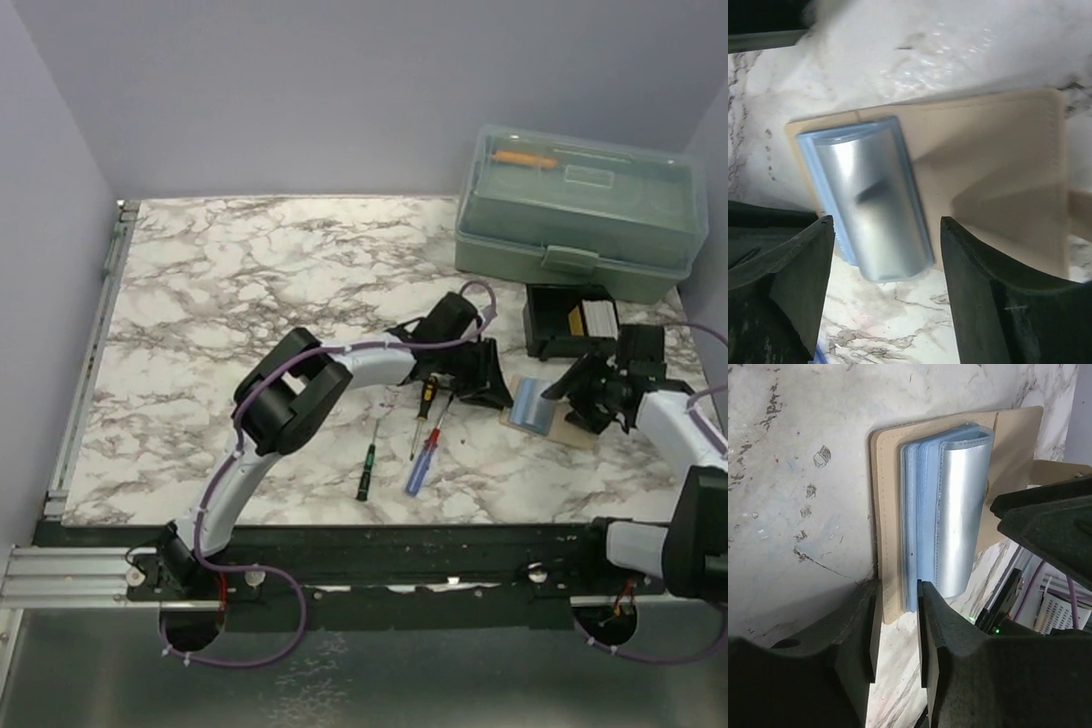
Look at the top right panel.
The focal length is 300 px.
the card holder at <994, 175> lateral side: right
the credit cards at <873, 198> lateral offset: left 0.7 centimetres
the card holder at <994, 175> distance to camera: 14.4 centimetres
